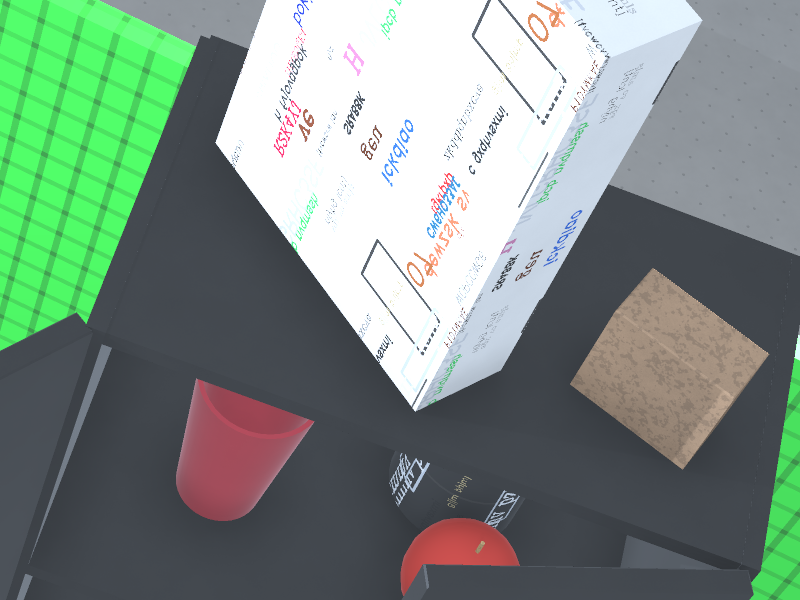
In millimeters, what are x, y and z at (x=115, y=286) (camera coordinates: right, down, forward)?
(-143, -7, 1229)

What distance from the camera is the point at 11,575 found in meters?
1.408

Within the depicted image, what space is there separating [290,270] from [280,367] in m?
0.061

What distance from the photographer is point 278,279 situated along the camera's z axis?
1.261 metres

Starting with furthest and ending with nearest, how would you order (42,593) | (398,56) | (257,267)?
(42,593)
(257,267)
(398,56)

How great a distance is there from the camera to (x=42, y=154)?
175.5cm

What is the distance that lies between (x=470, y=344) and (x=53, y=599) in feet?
1.857

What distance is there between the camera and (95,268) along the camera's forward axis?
183.2cm

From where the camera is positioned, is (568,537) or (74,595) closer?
(568,537)

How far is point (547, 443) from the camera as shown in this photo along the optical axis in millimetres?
1250

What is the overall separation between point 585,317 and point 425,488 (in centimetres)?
20.2

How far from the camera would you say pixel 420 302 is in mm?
1196

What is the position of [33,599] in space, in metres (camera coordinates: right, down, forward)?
(-0.250, 0.204, 1.663)

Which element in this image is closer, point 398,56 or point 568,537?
point 398,56

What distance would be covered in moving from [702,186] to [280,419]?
1.893 m

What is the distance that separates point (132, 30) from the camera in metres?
1.641

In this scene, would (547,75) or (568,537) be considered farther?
(568,537)

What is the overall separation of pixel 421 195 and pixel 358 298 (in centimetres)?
9.8

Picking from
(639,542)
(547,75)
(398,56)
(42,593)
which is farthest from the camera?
(42,593)

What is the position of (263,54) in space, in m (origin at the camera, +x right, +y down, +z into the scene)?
(-0.069, -0.124, 1.229)

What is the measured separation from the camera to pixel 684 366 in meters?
1.216

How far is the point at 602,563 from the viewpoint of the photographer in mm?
1514

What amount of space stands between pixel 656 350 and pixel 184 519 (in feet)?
1.175
